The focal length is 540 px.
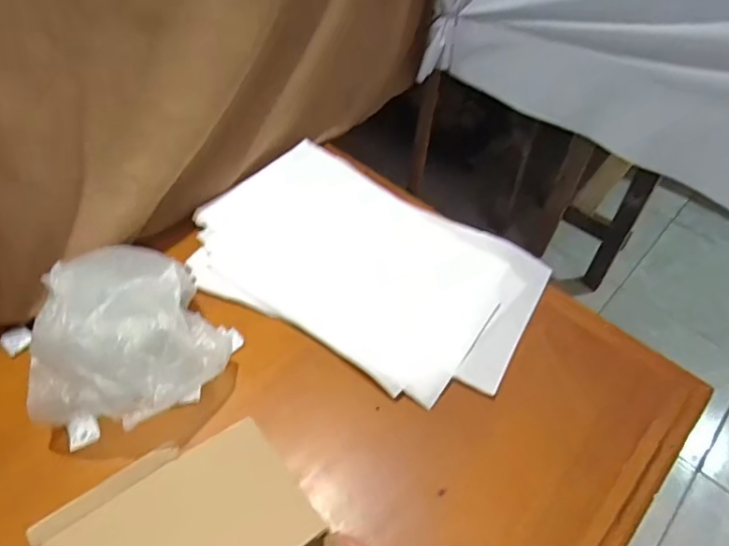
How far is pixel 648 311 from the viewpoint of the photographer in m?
1.681

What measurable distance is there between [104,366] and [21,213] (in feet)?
0.622

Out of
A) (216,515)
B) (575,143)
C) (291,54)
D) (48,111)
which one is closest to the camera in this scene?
(216,515)

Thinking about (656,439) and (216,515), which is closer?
(216,515)

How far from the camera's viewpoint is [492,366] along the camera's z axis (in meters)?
0.624

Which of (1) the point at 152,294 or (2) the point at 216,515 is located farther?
(1) the point at 152,294

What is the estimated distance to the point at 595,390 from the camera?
0.615 metres

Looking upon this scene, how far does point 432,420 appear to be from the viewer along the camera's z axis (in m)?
0.592

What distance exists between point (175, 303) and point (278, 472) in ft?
0.642

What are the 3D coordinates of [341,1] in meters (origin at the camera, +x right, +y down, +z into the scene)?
(-0.031, -0.367, 0.728)

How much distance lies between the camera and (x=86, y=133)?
23.02 inches

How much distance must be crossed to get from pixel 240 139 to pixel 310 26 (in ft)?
0.578

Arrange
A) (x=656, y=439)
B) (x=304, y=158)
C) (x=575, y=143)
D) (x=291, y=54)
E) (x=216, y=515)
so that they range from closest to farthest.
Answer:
(x=216, y=515), (x=656, y=439), (x=291, y=54), (x=304, y=158), (x=575, y=143)

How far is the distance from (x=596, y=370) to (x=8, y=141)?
25.99 inches

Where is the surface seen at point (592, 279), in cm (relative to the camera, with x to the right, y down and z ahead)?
(66.2, 1.8, 156.7)

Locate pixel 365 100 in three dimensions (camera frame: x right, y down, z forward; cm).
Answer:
(0.2, -28.6, 89.3)

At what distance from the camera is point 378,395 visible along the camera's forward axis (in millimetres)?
599

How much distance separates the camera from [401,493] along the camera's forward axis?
1.793 ft

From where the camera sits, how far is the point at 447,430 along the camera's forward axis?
58.8cm

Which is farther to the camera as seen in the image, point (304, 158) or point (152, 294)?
point (304, 158)

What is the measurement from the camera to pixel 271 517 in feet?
1.498

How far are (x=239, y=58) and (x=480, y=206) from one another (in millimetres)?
1238

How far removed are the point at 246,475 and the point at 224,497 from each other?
0.025m
